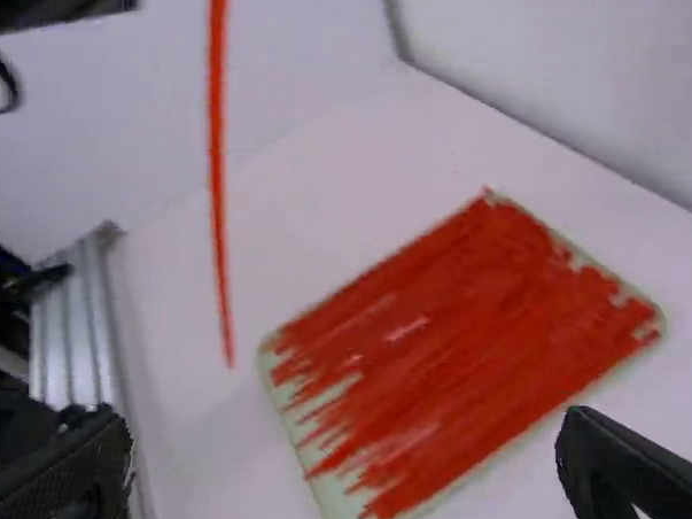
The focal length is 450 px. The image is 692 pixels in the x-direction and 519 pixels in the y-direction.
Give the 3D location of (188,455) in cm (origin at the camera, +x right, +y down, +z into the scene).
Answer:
(-17.8, 22.1, 49.9)

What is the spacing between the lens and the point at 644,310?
43.0 centimetres

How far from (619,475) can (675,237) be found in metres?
0.508

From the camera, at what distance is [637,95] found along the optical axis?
49.9 cm

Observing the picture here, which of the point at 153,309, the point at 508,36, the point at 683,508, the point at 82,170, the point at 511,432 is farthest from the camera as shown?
the point at 82,170

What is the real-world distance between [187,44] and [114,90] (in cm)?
13.2

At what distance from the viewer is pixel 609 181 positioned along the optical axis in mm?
549

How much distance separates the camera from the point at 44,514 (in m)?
0.068

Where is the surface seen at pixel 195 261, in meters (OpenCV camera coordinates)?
(-0.237, 0.003, 0.707)

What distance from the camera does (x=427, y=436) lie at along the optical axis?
1.389 ft

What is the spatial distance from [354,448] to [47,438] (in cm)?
27.4

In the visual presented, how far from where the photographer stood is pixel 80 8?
126mm

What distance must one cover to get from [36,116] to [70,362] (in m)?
0.363

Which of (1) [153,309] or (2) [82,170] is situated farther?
(2) [82,170]

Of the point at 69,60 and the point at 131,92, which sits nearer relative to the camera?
the point at 69,60

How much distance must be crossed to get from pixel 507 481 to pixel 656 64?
435 mm

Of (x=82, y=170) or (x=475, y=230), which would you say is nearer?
(x=475, y=230)

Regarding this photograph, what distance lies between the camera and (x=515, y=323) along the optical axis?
46.3 centimetres

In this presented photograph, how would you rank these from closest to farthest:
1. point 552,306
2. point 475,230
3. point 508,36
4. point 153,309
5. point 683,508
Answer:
point 683,508 → point 552,306 → point 475,230 → point 508,36 → point 153,309

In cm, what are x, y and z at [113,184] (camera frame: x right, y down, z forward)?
(-39.7, -12.8, 76.3)

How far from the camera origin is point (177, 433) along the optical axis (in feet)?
1.709

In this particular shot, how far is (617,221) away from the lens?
0.511 m

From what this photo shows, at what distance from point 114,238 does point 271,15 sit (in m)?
0.475
